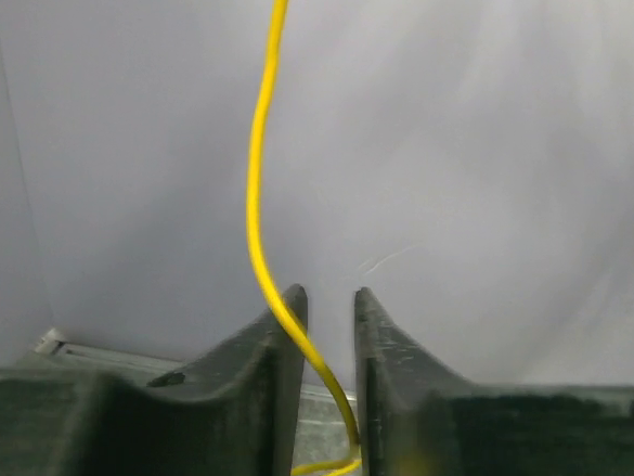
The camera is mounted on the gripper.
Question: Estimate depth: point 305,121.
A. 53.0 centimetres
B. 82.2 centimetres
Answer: A

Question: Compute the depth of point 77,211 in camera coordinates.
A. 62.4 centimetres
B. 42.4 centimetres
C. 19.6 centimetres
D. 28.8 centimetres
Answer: A

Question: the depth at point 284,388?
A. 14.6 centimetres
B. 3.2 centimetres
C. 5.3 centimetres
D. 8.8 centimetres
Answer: D

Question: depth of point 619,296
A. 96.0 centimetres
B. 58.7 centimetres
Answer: B

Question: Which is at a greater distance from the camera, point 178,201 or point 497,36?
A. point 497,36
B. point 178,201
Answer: B

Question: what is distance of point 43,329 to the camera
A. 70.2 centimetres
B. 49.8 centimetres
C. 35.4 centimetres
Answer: A

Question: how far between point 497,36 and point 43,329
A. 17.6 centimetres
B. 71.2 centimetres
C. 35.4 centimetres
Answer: B

